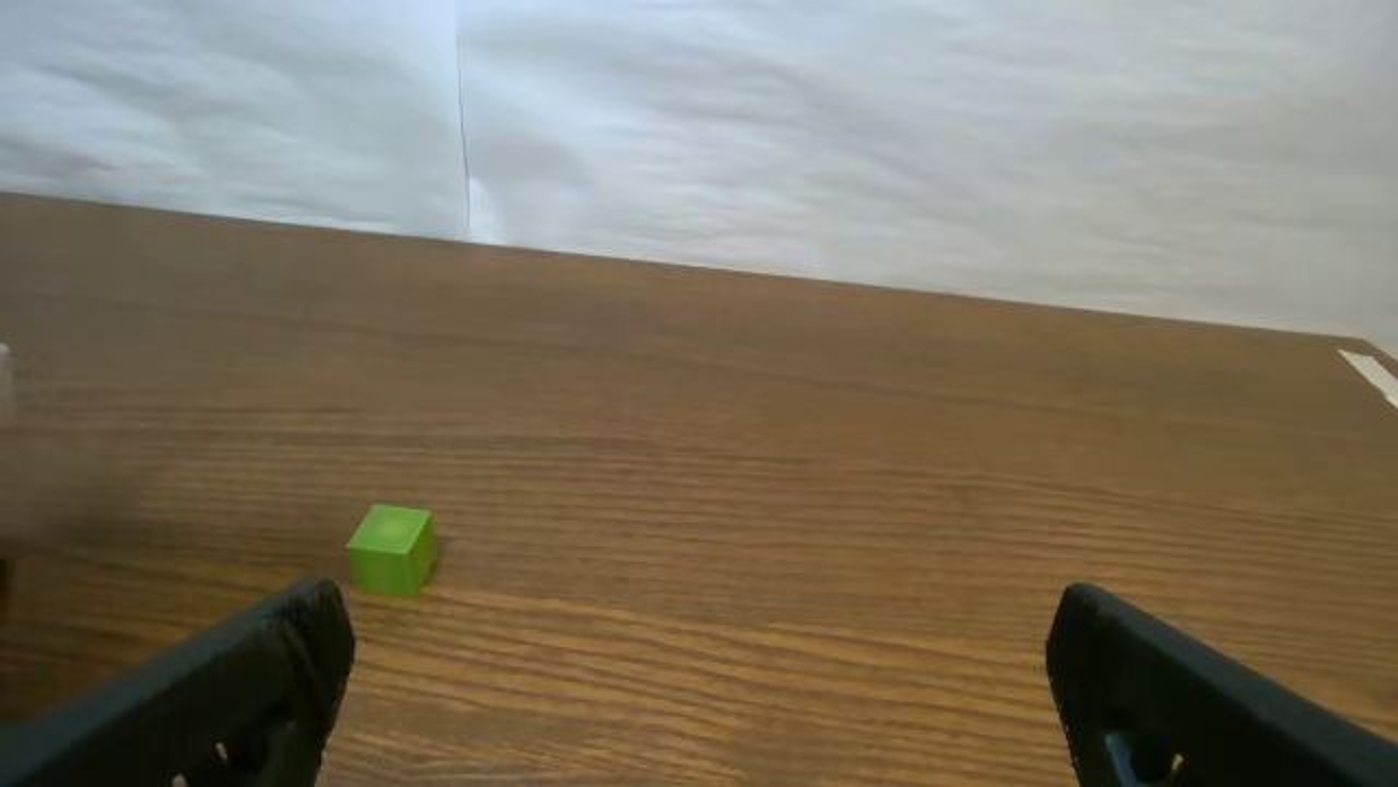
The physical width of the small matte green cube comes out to 1.4 in.
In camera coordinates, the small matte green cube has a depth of 11.6 in.
